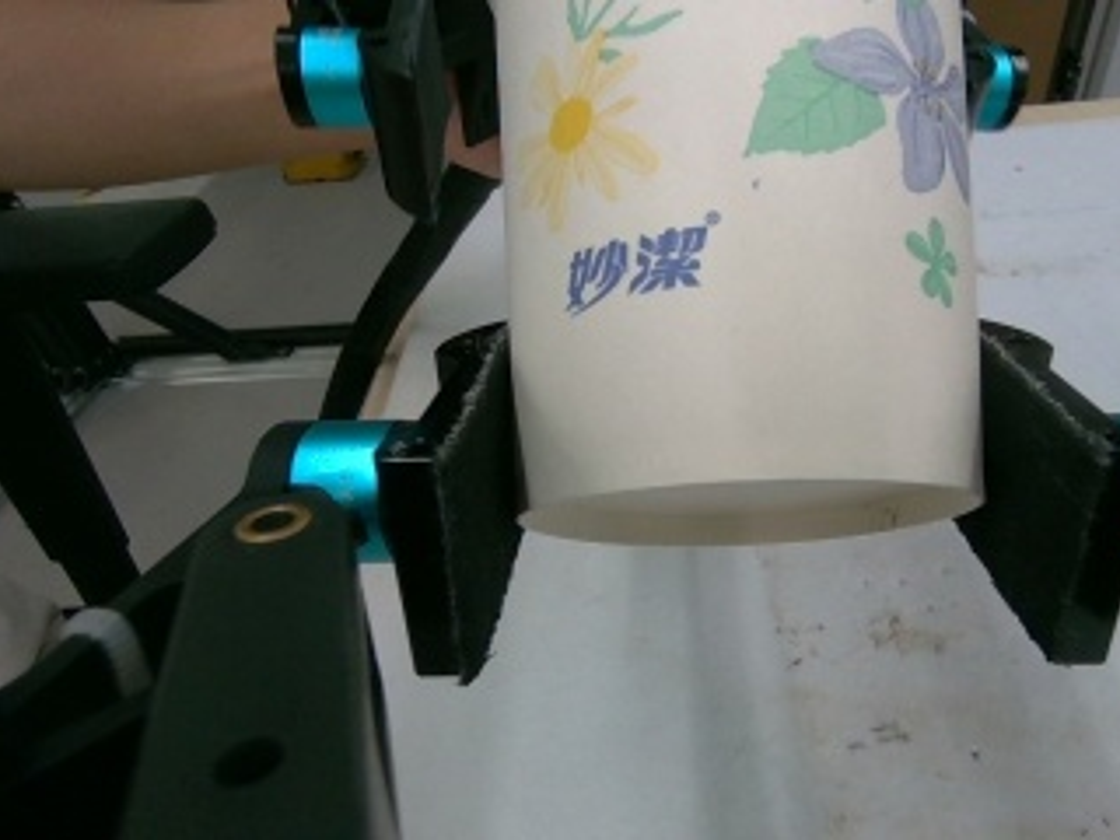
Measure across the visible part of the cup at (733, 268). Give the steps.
Actual span ≈ 5.6 cm
Edge pixels: (509, 277), (970, 259)
Span in pixels = √((970 - 509)² + (277 - 259)²) = 461 px
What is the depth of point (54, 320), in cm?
130.2
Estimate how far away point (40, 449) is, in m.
0.448
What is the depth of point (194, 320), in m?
1.324
